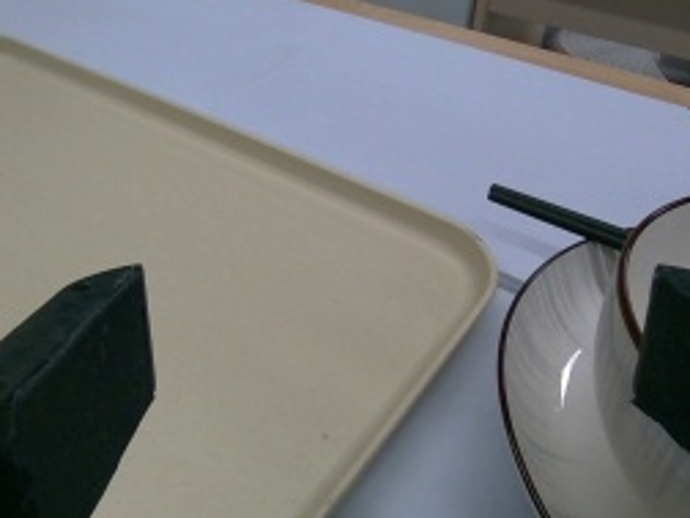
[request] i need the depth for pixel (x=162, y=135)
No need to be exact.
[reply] Approximately 31 centimeters
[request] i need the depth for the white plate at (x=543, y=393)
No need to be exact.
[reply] Approximately 17 centimeters
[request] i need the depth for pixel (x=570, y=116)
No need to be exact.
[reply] Approximately 36 centimeters
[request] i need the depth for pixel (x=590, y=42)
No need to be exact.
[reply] Approximately 145 centimeters
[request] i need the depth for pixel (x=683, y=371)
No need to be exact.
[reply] Approximately 8 centimeters
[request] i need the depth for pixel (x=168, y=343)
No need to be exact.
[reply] Approximately 20 centimeters
